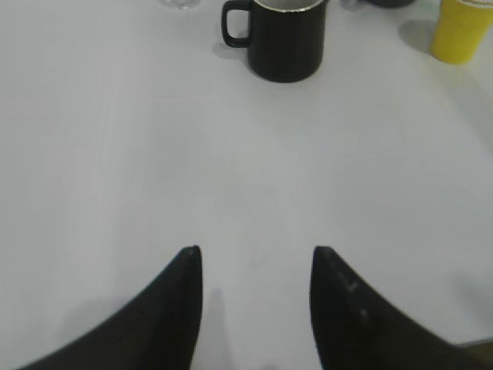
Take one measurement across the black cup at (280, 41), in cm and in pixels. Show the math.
Actual span ≈ 11.3 cm
Edge pixels: (224, 41), (323, 41)
Span in pixels = 323 - 224 = 99 px
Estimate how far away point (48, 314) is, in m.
0.280
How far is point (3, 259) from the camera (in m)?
0.308
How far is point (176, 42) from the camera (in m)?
0.494
